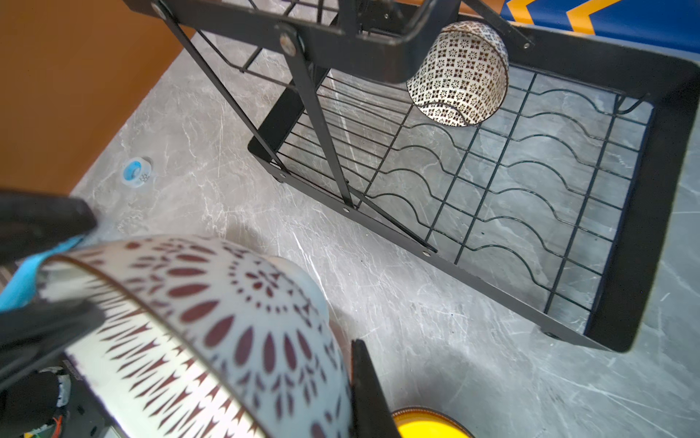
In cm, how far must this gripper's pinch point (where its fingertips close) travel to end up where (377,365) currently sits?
21.5

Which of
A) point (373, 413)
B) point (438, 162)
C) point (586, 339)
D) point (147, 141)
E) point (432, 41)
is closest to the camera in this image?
point (373, 413)

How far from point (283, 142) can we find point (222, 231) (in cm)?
15.3

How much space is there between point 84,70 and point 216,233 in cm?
37.3

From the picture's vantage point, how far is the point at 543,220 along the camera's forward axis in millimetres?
276

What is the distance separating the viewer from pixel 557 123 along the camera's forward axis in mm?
303

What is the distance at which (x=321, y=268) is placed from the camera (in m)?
0.322

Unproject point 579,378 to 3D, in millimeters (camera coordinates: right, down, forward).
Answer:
(233, 150, 240)

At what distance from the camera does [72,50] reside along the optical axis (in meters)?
0.407

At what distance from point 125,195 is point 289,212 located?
1.017ft

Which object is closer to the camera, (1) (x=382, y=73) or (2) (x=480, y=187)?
(1) (x=382, y=73)

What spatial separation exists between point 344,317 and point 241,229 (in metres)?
0.190

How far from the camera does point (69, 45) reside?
40.2 centimetres

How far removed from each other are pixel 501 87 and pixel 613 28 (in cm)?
26.3

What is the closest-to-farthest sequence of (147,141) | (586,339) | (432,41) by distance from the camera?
(432,41) → (586,339) → (147,141)

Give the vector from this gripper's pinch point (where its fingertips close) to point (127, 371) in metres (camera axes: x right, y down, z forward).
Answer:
(-0.098, 0.015, 0.015)

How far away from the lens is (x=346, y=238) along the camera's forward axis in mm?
328

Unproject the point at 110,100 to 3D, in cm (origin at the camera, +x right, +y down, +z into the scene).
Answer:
(-44.3, -20.2, 46.7)

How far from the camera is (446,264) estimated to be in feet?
0.792

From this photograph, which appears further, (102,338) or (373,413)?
(102,338)

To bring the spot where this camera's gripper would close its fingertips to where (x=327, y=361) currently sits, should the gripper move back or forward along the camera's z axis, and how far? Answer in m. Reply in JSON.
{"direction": "back", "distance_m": 0.032}

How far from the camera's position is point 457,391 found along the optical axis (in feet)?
0.839

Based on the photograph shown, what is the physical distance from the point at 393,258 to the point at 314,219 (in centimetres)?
11.9

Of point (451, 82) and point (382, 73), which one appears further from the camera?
point (451, 82)

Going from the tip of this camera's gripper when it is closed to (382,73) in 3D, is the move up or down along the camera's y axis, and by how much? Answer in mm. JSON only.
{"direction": "up", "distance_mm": 103}

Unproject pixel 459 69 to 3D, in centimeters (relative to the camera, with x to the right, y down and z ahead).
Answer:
(15.2, -17.4, 31.8)

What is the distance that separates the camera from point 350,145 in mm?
365
